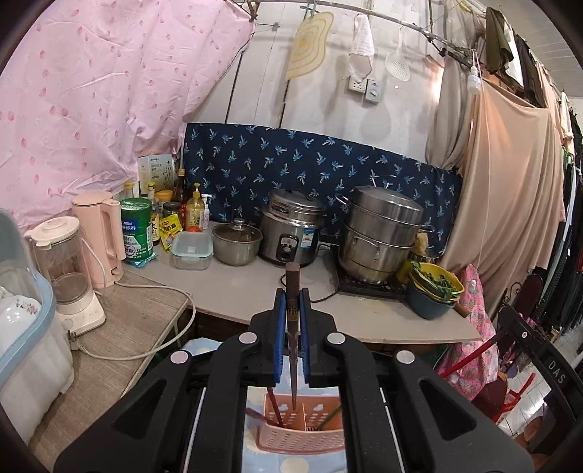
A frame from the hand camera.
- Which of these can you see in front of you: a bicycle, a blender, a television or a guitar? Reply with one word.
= Blender
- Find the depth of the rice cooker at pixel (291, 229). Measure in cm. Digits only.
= 79.1
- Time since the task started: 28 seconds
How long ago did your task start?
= My task started 28 seconds ago.
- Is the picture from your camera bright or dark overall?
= Bright and evenly lit
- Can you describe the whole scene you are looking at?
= I see a cluttered indoor cooking area with pots, bottles and small appliances on counters, in front of a dark blue patterned covering. A pink curtain hangs on the left, and clothes and a beige cloth hang on the right. My dark gripper is in the foreground, above an open pinkish container.
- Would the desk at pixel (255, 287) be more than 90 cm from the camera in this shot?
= no
